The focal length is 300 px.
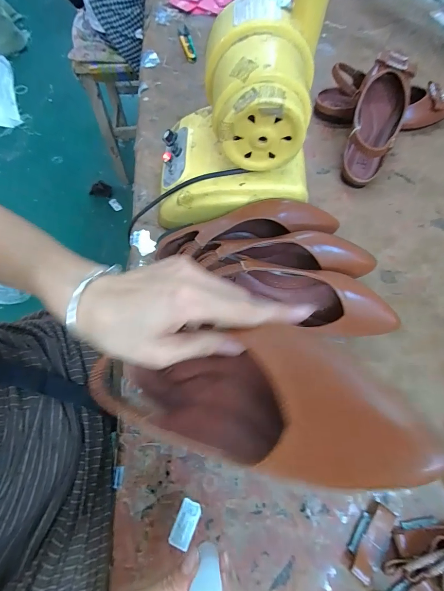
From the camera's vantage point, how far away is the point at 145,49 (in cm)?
58.9

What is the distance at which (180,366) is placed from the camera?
261 millimetres

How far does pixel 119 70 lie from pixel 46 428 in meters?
1.043

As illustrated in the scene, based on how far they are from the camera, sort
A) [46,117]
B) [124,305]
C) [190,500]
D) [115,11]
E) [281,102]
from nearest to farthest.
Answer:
[124,305], [281,102], [190,500], [115,11], [46,117]

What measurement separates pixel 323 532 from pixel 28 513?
12.09 inches

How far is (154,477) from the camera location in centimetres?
32.1

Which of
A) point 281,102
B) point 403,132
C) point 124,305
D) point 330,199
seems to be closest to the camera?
point 124,305

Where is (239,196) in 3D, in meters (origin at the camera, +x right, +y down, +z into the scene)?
(0.022, -0.127, 0.375)

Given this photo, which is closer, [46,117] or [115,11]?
[115,11]

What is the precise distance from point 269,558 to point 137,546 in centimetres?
12.9

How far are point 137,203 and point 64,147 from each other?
58.70 inches

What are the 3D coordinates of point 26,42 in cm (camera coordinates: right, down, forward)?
(-125.3, -162.0, 185.5)

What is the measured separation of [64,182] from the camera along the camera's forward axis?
4.652 feet

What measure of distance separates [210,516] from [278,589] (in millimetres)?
86

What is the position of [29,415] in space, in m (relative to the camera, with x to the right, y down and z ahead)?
(-0.218, 0.135, 0.346)

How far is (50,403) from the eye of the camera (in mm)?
371

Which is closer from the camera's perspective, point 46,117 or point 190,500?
point 190,500

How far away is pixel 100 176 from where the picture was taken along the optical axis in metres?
1.374

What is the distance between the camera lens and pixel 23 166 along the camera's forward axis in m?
1.468

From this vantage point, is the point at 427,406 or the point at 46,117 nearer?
the point at 427,406

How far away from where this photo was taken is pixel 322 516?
311 mm

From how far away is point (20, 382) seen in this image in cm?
35.1

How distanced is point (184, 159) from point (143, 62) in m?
0.352
